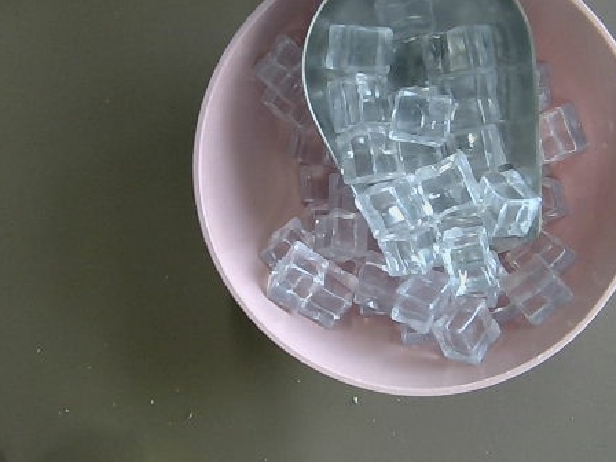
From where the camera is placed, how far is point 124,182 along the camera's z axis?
37.9cm

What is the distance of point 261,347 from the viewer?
379 millimetres

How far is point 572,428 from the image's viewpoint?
0.371 metres

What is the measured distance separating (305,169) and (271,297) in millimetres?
82

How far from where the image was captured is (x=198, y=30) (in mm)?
373

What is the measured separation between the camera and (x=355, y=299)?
0.315 metres

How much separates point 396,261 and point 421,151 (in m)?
0.051

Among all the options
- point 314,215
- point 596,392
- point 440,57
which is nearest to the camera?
point 440,57

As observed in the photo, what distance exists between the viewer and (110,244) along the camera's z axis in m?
0.381

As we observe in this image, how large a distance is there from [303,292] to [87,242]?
0.487 ft

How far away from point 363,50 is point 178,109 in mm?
140

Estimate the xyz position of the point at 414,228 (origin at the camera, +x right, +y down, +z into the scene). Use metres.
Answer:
(0.048, -0.001, 0.284)

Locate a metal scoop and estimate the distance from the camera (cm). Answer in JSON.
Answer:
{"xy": [318, 52], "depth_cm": 27.8}

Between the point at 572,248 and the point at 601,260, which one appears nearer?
the point at 601,260

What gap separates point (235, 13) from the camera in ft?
1.221

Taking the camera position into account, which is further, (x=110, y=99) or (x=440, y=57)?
(x=110, y=99)

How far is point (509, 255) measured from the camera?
30.4cm

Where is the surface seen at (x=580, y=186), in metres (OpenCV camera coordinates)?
(0.138, -0.023, 0.315)
